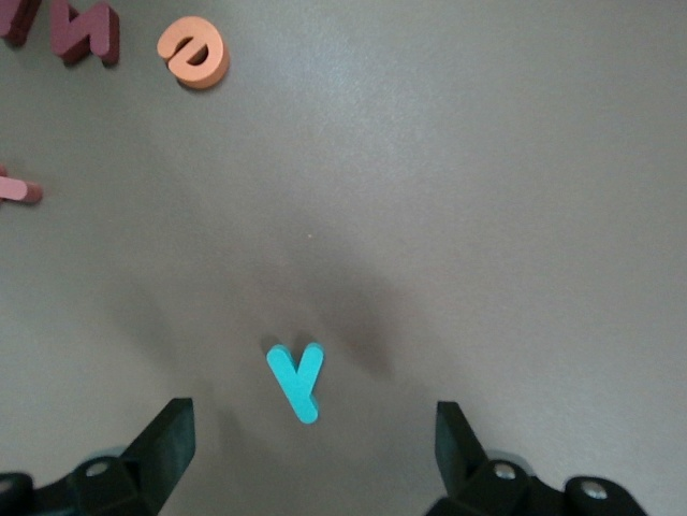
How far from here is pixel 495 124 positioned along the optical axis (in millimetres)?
175

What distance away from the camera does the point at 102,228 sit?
17.8cm

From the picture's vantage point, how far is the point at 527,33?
0.570 feet

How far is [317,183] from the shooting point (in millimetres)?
177

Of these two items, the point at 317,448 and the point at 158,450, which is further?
the point at 317,448

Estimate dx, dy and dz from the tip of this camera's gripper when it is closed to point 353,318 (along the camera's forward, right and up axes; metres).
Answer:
(0.016, 0.014, 0.034)

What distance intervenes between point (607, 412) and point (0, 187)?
27.3 cm

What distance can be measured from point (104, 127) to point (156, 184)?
33 mm

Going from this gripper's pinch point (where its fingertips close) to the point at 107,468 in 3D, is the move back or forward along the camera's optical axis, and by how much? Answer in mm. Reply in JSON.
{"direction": "back", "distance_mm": 57}

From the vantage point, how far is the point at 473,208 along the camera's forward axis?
17.7cm

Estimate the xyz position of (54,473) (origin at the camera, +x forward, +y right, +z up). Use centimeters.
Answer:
(18.4, -13.0, -9.5)

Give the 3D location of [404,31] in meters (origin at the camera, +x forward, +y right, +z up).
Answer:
(0.174, 0.024, 0.096)

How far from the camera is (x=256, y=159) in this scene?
17.7 cm

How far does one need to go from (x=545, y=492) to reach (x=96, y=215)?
0.192 m

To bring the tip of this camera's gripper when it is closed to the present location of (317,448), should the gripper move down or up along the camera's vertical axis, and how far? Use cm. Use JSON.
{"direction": "down", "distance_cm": 2.3}

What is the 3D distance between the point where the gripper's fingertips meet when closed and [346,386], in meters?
0.021

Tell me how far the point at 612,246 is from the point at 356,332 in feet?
0.381

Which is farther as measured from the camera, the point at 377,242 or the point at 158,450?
the point at 377,242

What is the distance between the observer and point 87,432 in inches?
7.19

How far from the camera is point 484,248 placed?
178 mm

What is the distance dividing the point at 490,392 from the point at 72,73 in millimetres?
226

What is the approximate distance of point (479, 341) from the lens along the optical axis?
0.588 feet

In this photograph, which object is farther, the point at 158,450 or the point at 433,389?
the point at 433,389

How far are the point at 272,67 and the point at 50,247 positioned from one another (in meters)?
0.124

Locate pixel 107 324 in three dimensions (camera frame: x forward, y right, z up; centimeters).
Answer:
(18.0, -10.4, -2.8)
